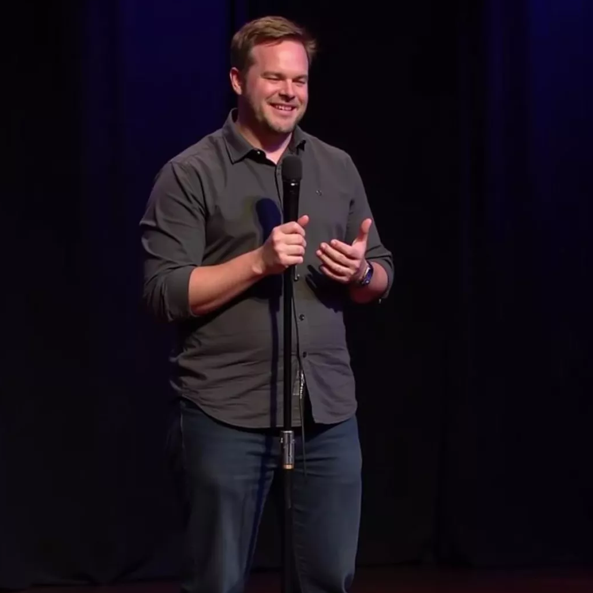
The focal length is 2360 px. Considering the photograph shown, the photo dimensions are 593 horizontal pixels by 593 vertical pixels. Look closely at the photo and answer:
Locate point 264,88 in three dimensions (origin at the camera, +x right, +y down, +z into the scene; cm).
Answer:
(-6, -39, 447)

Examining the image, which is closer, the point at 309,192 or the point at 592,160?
the point at 309,192

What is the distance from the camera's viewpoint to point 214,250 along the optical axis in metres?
4.52

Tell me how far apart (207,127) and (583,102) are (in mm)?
1558

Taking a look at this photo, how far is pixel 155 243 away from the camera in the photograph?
4483mm

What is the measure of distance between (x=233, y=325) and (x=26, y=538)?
3381 millimetres

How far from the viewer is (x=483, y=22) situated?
334 inches

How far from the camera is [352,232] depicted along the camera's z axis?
15.9 feet

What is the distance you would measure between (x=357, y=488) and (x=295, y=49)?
852mm

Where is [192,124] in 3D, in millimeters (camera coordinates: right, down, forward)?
(-346, -572, 7843)

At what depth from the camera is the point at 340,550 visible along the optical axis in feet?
14.6

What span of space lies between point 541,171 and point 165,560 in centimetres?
199

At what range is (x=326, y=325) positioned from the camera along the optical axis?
15.0 ft

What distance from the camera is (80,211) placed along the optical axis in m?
7.69

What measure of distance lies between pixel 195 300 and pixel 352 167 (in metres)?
0.70

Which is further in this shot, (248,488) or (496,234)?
(496,234)

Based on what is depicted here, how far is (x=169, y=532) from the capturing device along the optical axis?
7.91 meters

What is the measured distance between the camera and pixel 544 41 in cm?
856

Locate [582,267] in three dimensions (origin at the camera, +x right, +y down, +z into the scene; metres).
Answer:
(1.05, -0.10, 8.67)

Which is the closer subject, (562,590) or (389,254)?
(389,254)

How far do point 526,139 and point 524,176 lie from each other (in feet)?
0.43
